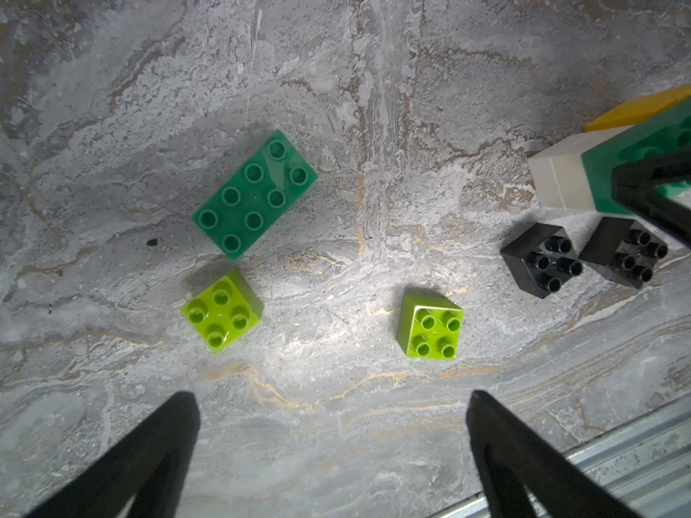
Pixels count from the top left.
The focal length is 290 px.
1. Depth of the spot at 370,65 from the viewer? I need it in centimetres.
16.2 cm.
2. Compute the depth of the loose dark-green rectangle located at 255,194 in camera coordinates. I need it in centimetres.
14.8 cm.
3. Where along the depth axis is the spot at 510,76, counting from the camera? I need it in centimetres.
17.5 cm.
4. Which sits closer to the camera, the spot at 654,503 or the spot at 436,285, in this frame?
The spot at 436,285.
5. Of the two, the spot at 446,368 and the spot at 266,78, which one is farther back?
The spot at 446,368.
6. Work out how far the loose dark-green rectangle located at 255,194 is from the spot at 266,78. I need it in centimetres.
6.2 cm.
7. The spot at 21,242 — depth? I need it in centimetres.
15.2 cm.
